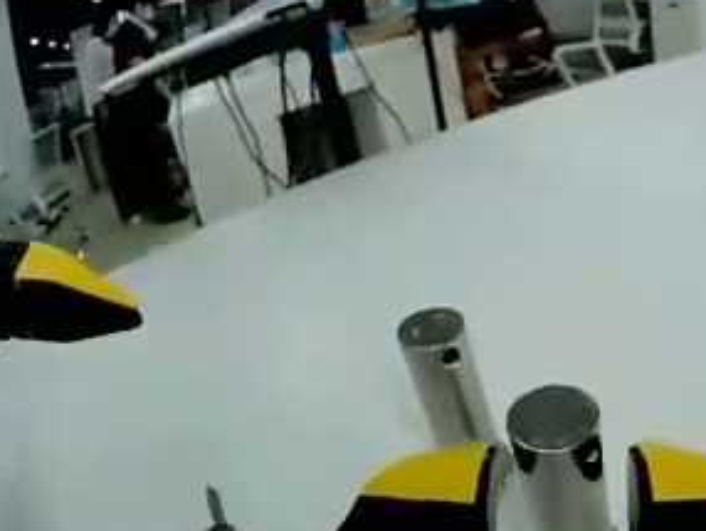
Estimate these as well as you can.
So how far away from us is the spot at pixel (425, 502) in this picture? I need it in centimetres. Close to 8.6 centimetres.
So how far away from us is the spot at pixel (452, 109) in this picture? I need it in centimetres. Close to 199.3 centimetres.
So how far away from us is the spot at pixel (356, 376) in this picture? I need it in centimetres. Close to 23.8 centimetres.
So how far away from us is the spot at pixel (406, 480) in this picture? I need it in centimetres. Close to 9.4 centimetres.
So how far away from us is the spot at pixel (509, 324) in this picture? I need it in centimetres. Close to 23.5 centimetres.
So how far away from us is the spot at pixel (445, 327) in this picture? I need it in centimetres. Close to 14.0 centimetres.
